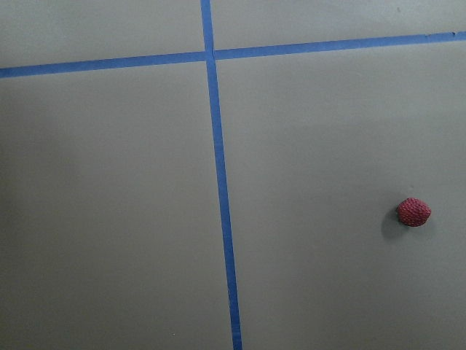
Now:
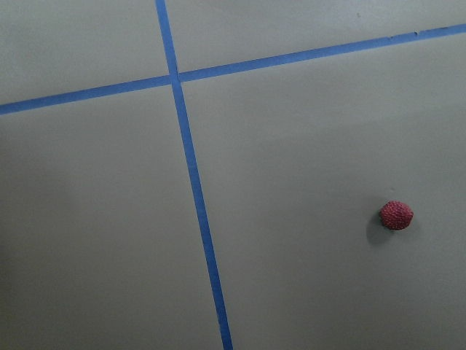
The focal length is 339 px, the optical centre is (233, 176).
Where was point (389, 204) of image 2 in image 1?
[407, 201]
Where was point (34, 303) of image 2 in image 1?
[54, 260]
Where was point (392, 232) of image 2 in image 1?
[407, 228]
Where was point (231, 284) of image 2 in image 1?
[245, 262]
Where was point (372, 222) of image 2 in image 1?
[388, 216]
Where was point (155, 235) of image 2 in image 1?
[176, 207]
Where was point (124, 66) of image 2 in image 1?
[162, 38]
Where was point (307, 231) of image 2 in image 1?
[324, 219]
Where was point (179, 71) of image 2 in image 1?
[215, 48]
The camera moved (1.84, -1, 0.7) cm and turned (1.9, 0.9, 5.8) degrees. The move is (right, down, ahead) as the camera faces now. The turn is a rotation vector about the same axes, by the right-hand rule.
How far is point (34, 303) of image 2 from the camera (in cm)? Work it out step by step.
In image 1: (54, 260)
Lens distortion: small
With the camera's turn undone = (54, 260) rotated by (-1.9, -0.9, -5.8) degrees = (56, 291)
Disparity in x = 56 - 34 = 22 px
Pixels from centre = 56 - 233 = -177 px
Depth = (focal length × move right - pixels from centre × move ahead) / disparity = (339 × 1.84 - (-177) × 0.7) / 22 = (623.76 - (-123.9)) / 22 = 747.66 / 22 = 34.0 cm
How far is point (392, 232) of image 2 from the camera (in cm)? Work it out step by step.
In image 1: (407, 228)
Lens distortion: small
With the camera's turn undone = (407, 228) rotated by (-1.9, -0.9, -5.8) degrees = (406, 222)
Disparity in x = 406 - 392 = 14 px
Pixels from centre = 406 - 233 = 173 px
Depth = (focal length × move right - pixels from centre × move ahead) / disparity = (339 × 1.84 - 173 × 0.7) / 14 = (623.76 - 121.1) / 14 = 502.66 / 14 = 35.9 cm
